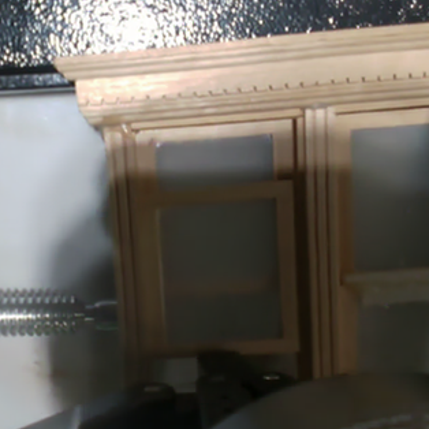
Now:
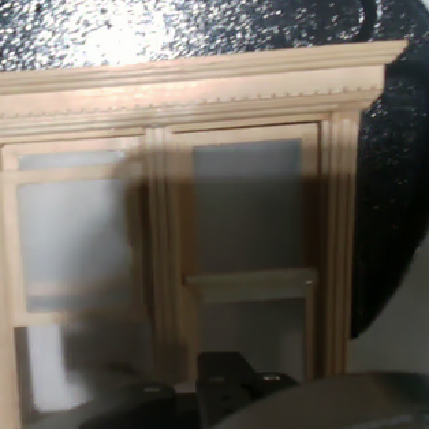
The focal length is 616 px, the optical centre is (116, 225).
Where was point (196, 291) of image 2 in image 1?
[355, 292]
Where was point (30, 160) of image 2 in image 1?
[170, 147]
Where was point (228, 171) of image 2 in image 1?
[390, 157]
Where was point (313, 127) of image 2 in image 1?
out of view
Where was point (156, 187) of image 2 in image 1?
[315, 175]
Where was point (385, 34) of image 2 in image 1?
out of view
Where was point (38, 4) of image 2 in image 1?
out of view
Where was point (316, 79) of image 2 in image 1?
out of view
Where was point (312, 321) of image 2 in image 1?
out of view
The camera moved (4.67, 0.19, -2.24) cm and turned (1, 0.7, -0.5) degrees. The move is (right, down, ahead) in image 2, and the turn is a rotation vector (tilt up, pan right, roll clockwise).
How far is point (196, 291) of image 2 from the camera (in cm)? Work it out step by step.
In image 1: (355, 292)
Lens distortion: small
Without the rotation = (355, 292) rotated by (-1, -0.7, 0.5) degrees = (346, 305)
Shift in x = 346 - 196 = 150 px
Pixels from centre = 346 - 116 = 230 px
Depth = (focal length * move right - pixels from centre * move ahead) / shift = (616 * 4.67 - 230 * (-2.24)) / 150 = (2876.72 - (-515.2)) / 150 = 3391.92 / 150 = 22.6 cm
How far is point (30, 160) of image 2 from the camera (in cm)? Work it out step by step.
In image 1: (170, 147)
Lens distortion: small
Without the rotation = (170, 147) rotated by (-1, -0.7, 0.5) degrees = (163, 158)
Shift in x = 163 - 30 = 133 px
Pixels from centre = 163 - 116 = 47 px
Depth = (focal length * move right - pixels from centre * move ahead) / shift = (616 * 4.67 - 47 * (-2.24)) / 133 = (2876.72 - (-105.28)) / 133 = 2982 / 133 = 22.4 cm
